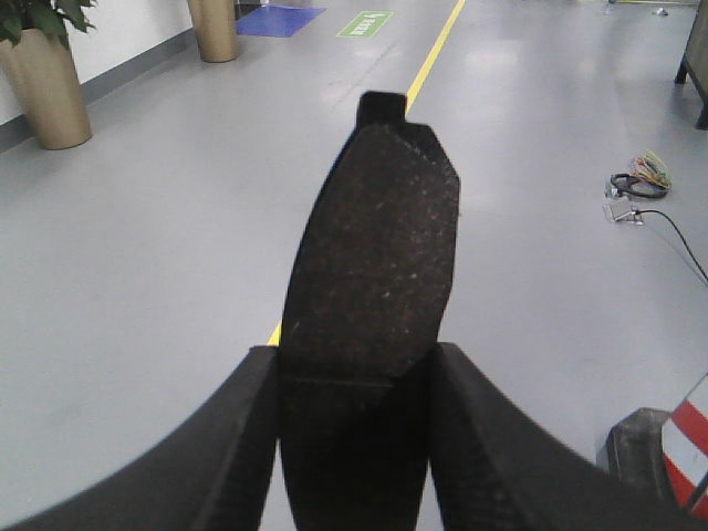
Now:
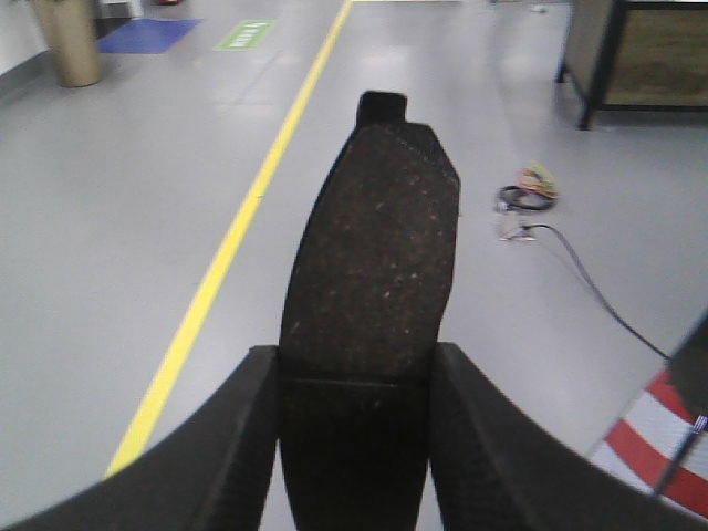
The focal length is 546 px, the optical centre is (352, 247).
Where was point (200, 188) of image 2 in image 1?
[324, 155]
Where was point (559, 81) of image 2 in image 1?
[678, 81]
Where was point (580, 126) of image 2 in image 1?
[698, 125]
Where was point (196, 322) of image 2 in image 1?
hidden
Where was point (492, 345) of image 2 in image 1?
[596, 310]
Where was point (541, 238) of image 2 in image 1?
[651, 223]
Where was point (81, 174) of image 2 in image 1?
[222, 136]
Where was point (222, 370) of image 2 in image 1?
hidden
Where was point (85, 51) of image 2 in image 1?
[225, 31]
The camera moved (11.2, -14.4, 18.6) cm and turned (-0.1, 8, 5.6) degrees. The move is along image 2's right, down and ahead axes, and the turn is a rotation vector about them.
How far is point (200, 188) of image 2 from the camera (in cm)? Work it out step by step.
Same point in image 1: (324, 155)
Lens distortion: small
With the camera's turn undone = (324, 155) rotated by (0.1, -8, -5.6) degrees = (237, 159)
Disparity in x = 237 - 200 = 37 px
Pixels from centre = 237 - 352 = -115 px
Depth = (focal length * move right - pixels from centre * move ahead) / disparity = (546 * 11.2 - (-115) * 18.6) / 37 = (6115.2 - (-2139)) / 37 = 8254.2 / 37 = 223.1 cm
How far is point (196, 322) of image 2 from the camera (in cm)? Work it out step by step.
Same point in image 1: hidden, so can't triangulate
Estimated depth ≈ 157.9 cm
